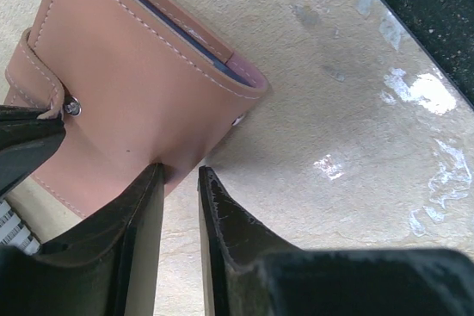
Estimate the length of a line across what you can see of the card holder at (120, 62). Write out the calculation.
True size ≈ 7.7 cm
Edges: (29, 29), (195, 165)
Size in the image = √((195 - 29)² + (165 - 29)²) = 215 px
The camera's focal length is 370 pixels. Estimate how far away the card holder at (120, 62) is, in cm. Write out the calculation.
Distance from the camera = focal length × true size / size in the image = 370 × 7.7 / 215 = 13.3 cm
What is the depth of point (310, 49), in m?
0.119
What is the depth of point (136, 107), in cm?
13.1
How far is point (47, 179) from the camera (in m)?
0.164
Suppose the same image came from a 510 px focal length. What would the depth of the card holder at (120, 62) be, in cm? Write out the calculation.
Distance from the camera = focal length × true size / size in the image = 510 × 7.7 / 215 = 18.3 cm
